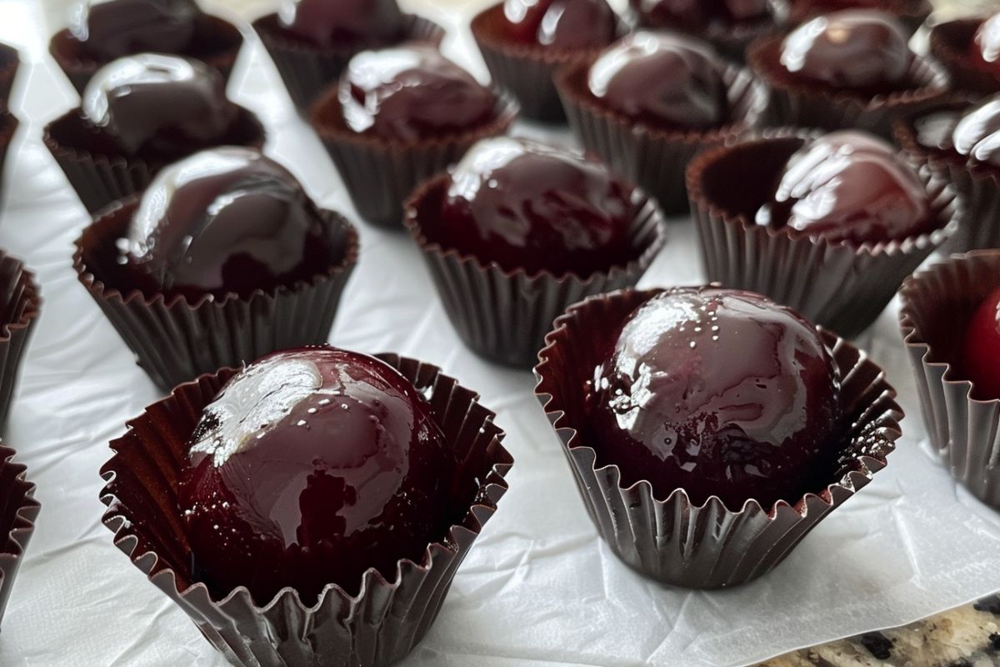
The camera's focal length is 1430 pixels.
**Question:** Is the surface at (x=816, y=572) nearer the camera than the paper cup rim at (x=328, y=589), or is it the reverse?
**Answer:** paper cup rim at (x=328, y=589)

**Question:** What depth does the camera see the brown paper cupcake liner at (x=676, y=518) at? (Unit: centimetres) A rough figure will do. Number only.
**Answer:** 15

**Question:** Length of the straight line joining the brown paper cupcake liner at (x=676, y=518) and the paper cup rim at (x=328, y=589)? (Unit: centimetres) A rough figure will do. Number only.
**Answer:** 4

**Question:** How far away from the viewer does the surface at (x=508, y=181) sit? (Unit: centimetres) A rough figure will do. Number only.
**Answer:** 19

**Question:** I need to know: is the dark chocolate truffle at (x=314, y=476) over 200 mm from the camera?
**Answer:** No.

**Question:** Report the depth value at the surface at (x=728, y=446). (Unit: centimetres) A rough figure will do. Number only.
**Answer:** 15

